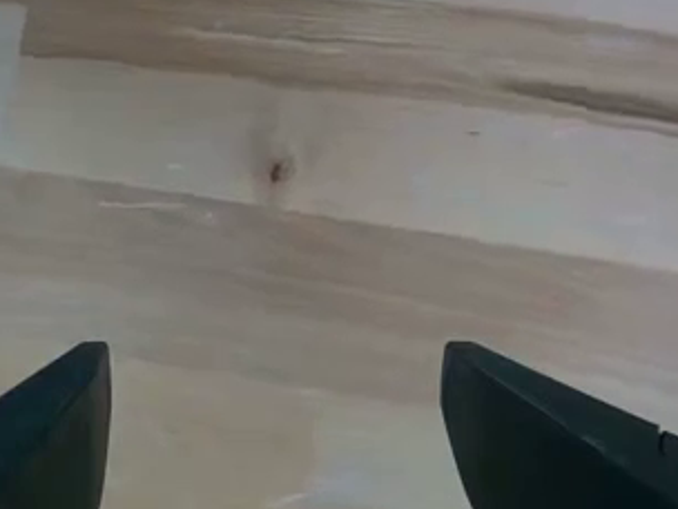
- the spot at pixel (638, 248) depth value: 7.6 inches.
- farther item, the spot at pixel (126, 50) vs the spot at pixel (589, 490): The spot at pixel (126, 50).
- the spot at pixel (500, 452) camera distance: 3.7 inches.
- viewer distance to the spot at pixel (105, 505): 7.1 inches.
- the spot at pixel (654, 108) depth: 7.7 inches.
